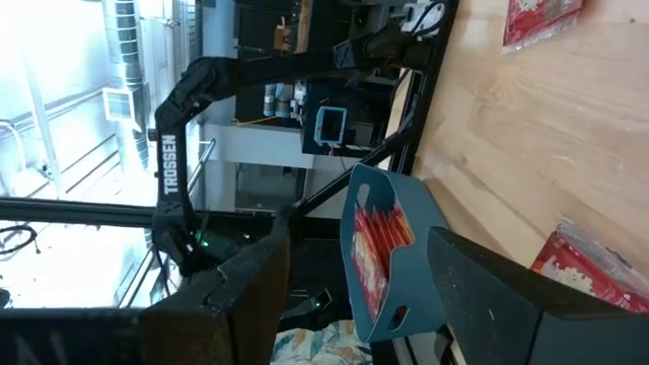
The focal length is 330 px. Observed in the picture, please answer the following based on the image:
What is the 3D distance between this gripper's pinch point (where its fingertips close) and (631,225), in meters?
0.255

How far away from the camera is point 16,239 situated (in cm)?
228.8

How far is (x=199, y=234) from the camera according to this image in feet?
1.744

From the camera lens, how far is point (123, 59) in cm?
333.2

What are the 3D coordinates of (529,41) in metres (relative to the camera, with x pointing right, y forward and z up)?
(0.223, 0.356, 0.157)

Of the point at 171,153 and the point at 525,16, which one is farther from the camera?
the point at 171,153

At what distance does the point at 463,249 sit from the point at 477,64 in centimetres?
44.2

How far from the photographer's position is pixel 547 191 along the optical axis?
1.049 feet

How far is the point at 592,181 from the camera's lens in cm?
27.4

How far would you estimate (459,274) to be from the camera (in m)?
0.085

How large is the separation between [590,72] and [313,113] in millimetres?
2391

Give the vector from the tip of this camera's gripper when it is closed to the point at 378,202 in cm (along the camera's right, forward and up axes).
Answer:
(8.8, 50.5, -1.3)

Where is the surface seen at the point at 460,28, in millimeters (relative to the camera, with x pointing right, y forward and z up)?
(204, 495, 237)

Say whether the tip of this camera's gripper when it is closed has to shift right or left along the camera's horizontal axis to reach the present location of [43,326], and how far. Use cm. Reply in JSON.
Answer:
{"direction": "left", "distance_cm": 4.1}

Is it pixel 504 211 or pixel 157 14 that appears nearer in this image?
pixel 504 211

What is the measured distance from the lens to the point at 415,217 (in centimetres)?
47.1

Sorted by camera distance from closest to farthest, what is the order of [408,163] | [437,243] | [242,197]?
1. [437,243]
2. [408,163]
3. [242,197]

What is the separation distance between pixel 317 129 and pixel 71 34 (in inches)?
96.61

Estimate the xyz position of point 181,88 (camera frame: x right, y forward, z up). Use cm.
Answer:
(-22.1, 49.8, 14.7)

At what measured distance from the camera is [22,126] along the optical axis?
258.2cm

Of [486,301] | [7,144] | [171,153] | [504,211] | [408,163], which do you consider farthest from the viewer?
[7,144]

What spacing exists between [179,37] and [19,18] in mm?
1898

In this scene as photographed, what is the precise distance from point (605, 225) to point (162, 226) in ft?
1.760

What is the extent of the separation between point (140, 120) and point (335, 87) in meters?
2.408

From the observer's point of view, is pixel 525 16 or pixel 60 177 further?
pixel 60 177

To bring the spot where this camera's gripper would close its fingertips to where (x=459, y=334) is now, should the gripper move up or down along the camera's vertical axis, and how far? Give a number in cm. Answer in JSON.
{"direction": "down", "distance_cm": 2.1}

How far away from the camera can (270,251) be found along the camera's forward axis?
0.278 ft
